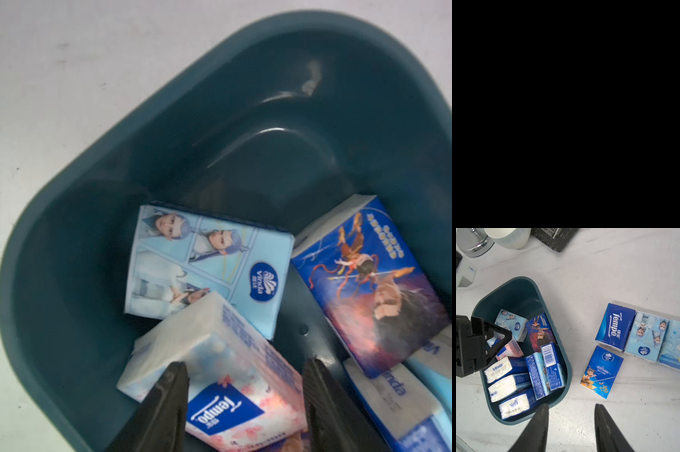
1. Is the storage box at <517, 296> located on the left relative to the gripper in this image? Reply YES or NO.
YES
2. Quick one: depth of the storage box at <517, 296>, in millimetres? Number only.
293
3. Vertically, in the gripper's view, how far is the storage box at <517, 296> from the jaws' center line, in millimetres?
43 up
